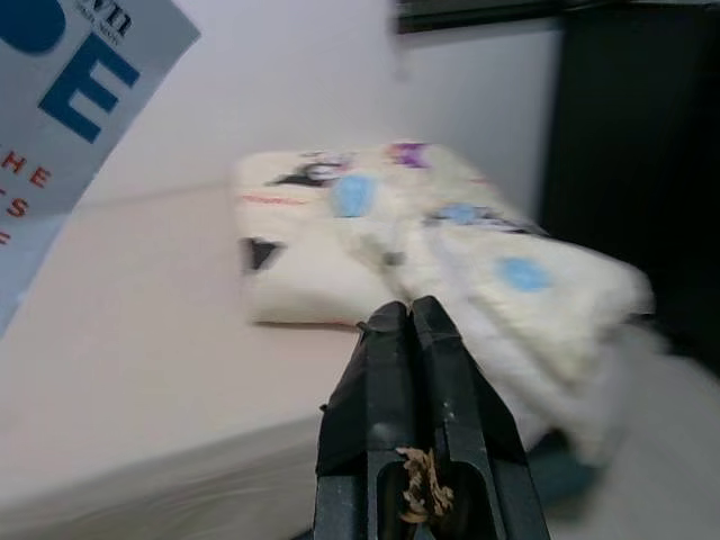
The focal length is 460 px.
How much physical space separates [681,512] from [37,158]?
43.39 inches

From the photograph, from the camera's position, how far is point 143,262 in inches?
34.94

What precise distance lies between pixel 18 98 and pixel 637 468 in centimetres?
112.7

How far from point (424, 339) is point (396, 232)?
58.1 centimetres

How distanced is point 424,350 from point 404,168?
1042 millimetres

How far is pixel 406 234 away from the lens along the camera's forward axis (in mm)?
655

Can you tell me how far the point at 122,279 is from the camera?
84.7cm

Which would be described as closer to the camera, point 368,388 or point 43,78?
point 368,388

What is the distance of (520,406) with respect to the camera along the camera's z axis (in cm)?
58.0

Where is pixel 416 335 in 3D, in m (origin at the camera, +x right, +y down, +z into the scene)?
(0.010, 0.013, 0.084)

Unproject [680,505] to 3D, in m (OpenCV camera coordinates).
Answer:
(0.599, 0.451, 0.855)

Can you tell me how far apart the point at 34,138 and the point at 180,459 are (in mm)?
480

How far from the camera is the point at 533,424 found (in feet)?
1.92

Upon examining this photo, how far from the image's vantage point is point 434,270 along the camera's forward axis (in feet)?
2.04

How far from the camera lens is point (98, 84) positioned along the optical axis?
0.18 metres

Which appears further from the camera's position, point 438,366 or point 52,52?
point 52,52

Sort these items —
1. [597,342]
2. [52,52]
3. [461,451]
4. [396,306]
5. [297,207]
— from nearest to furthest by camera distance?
[461,451] → [396,306] → [52,52] → [597,342] → [297,207]

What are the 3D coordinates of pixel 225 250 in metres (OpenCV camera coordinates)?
(-0.264, -0.028, 0.898)

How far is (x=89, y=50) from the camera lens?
0.17m

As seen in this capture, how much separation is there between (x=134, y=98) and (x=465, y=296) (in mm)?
496

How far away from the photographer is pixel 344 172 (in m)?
1.08

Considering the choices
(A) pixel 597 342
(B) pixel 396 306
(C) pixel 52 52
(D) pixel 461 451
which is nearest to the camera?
(D) pixel 461 451

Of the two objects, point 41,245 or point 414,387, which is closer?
point 414,387
